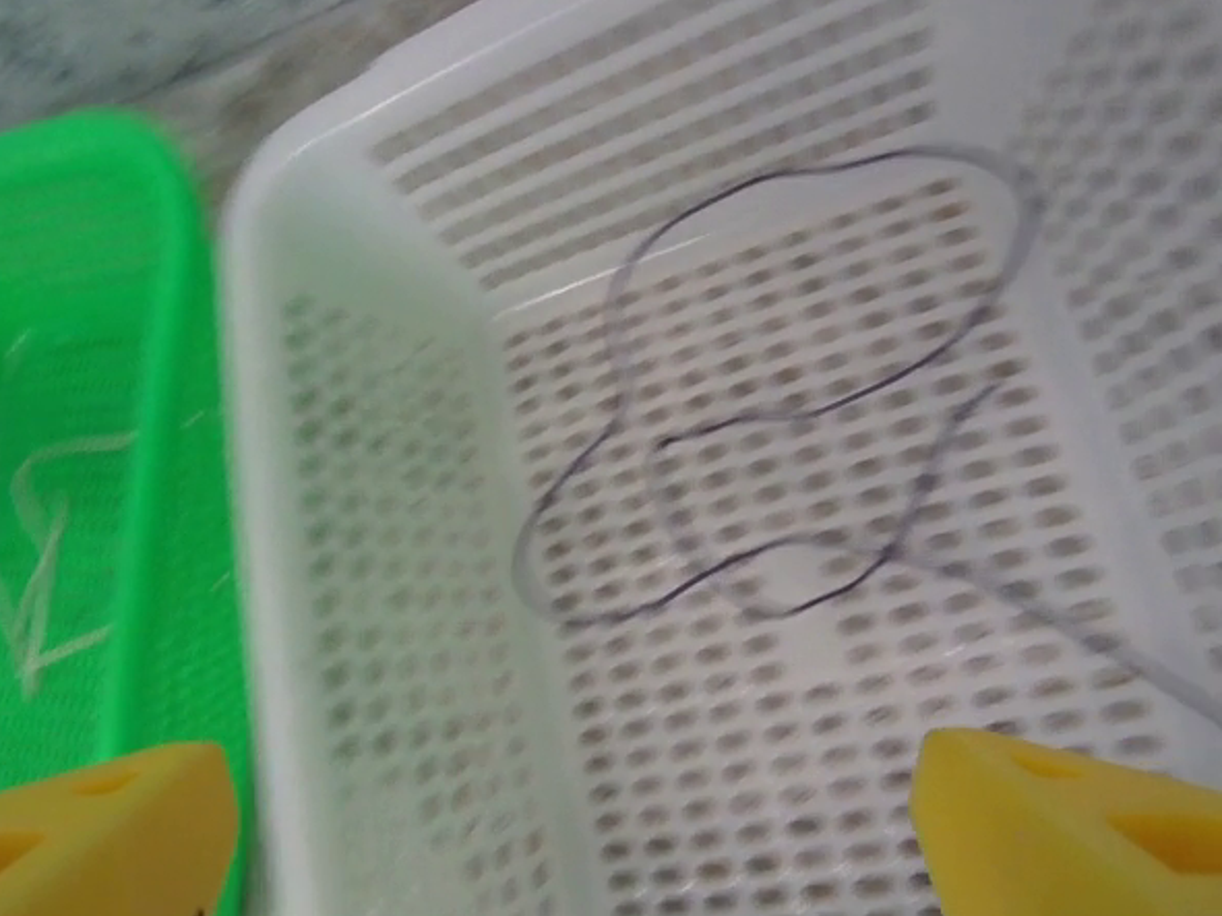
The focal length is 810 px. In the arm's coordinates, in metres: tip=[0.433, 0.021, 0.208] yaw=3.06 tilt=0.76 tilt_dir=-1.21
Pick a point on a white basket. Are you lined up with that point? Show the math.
White basket: at (499, 782)
Where the gripper would land if lowered straight down: (787, 698)
Error right in the image ≈ -0.090 m
Error up in the image ≈ -0.025 m
Image right, in the arm's axes = (cos(yaw), sin(yaw)) = (cos(3.06), sin(3.06)) = (-0.997, 0.082)
Image up, in the arm's axes = (-sin(yaw), cos(yaw)) = (-0.082, -0.997)
Move = error right · image right + error up · image up = -0.090 · (-0.997, 0.082) + (-0.025) · (-0.082, -0.997) = (0.092, 0.018) m
Target = tip + move = (0.433, 0.021) + (0.092, 0.018) = (0.525, 0.039) m
Length of the move = √(0.092² + 0.018²) = 0.094 m
Lined up (within 0.02 m)? 0.094 ≥ 0.02, so no
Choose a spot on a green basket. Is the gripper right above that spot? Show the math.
Green basket: at (71, 611)
Where the gripper would land if lowered straight down: (787, 698)
Error right in the image ≈ -0.335 m
Error up in the image ≈ 0.041 m
Image right, in the arm's axes = (cos(yaw), sin(yaw)) = (cos(3.06), sin(3.06)) = (-0.997, 0.082)
Image up, in the arm's axes = (-sin(yaw), cos(yaw)) = (-0.082, -0.997)
Move = error right · image right + error up · image up = -0.335 · (-0.997, 0.082) + 0.041 · (-0.082, -0.997) = (0.331, -0.068) m
Target = tip + move = (0.433, 0.021) + (0.331, -0.068) = (0.764, -0.047) m
Length of the move = √(0.331² + (-0.068)²) = 0.338 m
Lined up (within 0.02 m)? 0.338 ≥ 0.02, so no
